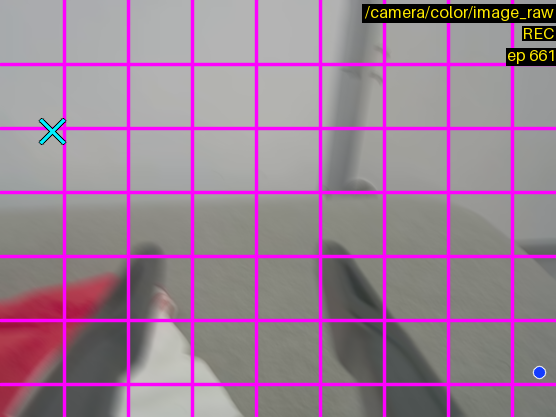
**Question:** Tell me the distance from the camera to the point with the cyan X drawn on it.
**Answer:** around 50.8 centimetres

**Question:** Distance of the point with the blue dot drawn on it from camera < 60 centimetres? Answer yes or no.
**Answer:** yes

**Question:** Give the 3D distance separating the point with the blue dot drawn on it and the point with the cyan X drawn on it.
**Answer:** around 58.1 centimetres

